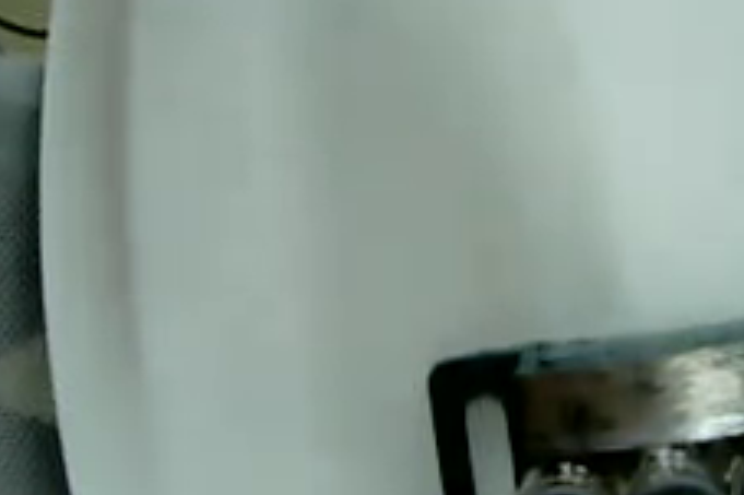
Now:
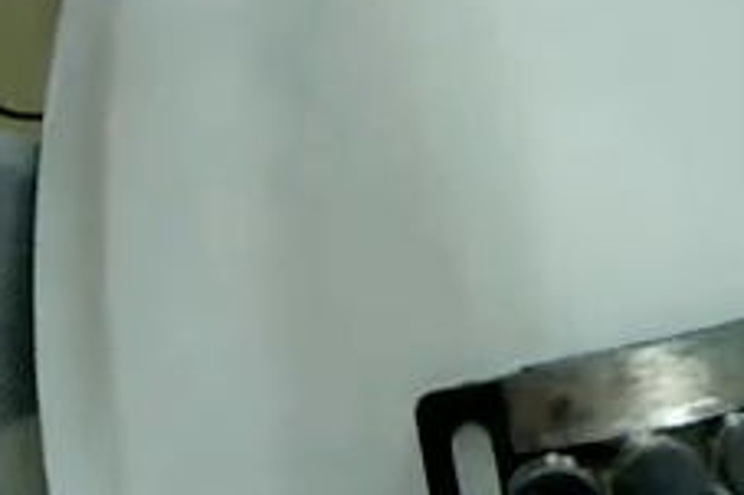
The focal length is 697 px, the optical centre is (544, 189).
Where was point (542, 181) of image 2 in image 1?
[578, 137]
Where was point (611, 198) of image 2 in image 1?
[651, 160]
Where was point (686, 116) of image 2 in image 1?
[740, 73]
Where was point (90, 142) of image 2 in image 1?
[97, 73]
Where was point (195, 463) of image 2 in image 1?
[206, 418]
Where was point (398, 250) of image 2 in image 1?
[419, 205]
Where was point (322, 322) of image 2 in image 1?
[337, 279]
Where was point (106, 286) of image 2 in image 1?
[115, 230]
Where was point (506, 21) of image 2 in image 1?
out of view
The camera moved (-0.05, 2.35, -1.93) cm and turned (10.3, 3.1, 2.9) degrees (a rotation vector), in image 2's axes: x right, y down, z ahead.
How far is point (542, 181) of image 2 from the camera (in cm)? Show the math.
Same point in image 1: (578, 137)
Lens distortion: small
With the camera's turn undone = (578, 137) rotated by (-10.3, -3.1, -2.9) degrees = (541, 262)
Shift in y = 262 - 181 = 81 px
Pixels from centre = 262 - 189 = 73 px
Depth = (focal length * move down - pixels from centre * move ahead) / shift = (697 * 2.35 - 73 * (-1.93)) / 81 = (1637.95 - (-140.89)) / 81 = 1778.84 / 81 = 22.0 cm
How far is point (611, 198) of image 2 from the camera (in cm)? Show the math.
Same point in image 1: (651, 160)
Lens distortion: small
With the camera's turn undone = (651, 160) rotated by (-10.3, -3.1, -2.9) degrees = (615, 281)
Shift in y = 281 - 198 = 83 px
Pixels from centre = 281 - 189 = 92 px
Depth = (focal length * move down - pixels from centre * move ahead) / shift = (697 * 2.35 - 92 * (-1.93)) / 83 = (1637.95 - (-177.56)) / 83 = 1815.51 / 83 = 21.9 cm
